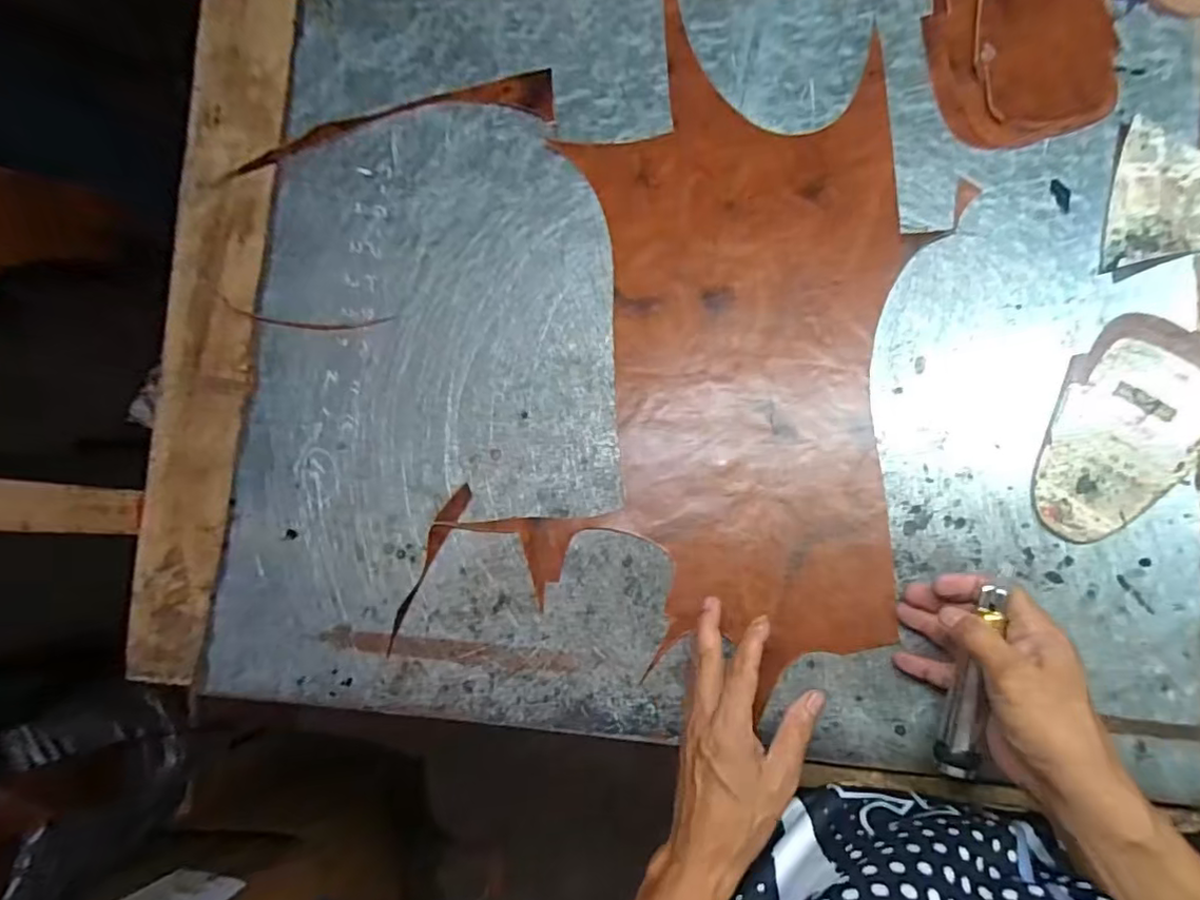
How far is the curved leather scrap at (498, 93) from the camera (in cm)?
52.6
